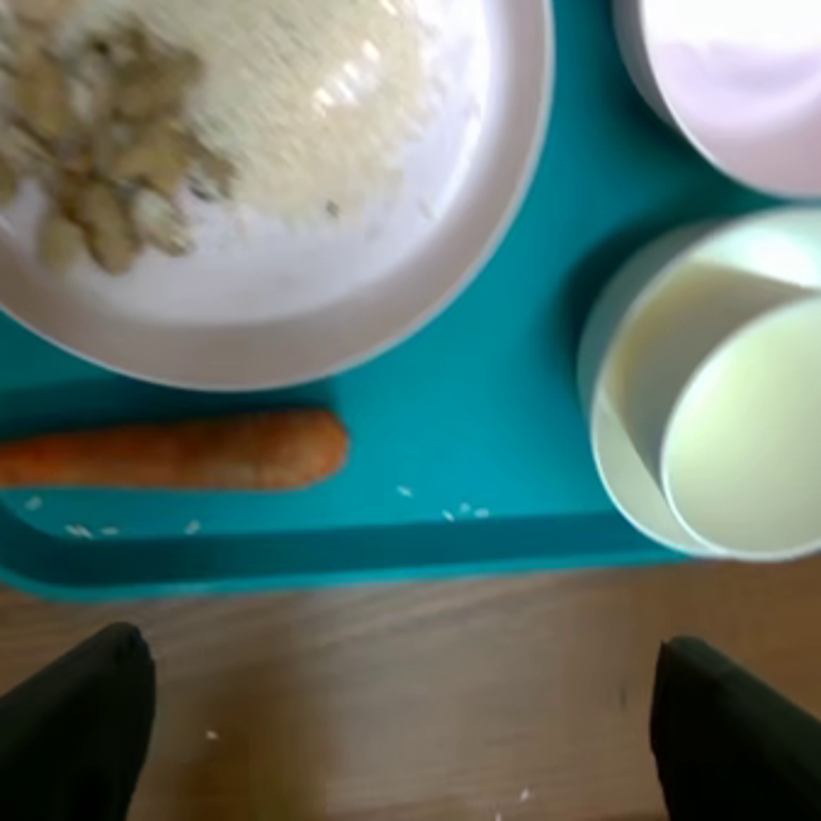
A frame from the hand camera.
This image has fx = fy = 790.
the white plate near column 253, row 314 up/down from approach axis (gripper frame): Down by 0.020m
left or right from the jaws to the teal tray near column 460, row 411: Right
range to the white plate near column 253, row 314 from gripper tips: 0.179m
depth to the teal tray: 0.287m
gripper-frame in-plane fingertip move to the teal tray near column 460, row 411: Right by 0.020m, down by 0.062m
